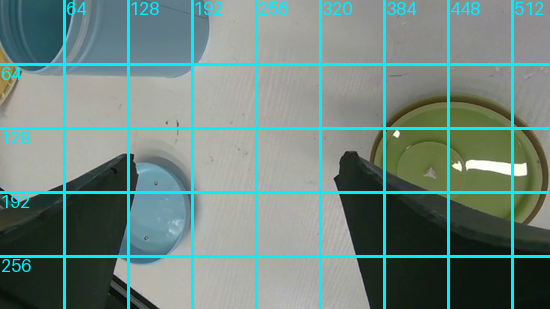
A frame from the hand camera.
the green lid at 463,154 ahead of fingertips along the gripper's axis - 2 inches
